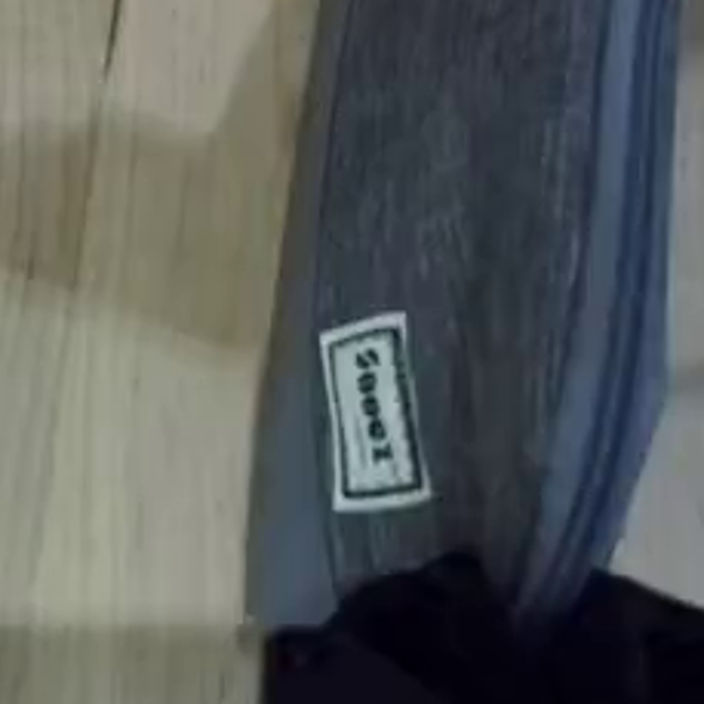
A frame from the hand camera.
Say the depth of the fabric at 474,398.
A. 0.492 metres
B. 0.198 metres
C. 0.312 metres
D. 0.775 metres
B.
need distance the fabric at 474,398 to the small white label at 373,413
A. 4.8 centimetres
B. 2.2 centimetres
B.
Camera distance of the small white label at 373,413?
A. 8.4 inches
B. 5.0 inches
A.
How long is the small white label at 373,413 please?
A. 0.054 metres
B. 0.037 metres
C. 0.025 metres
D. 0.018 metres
B.
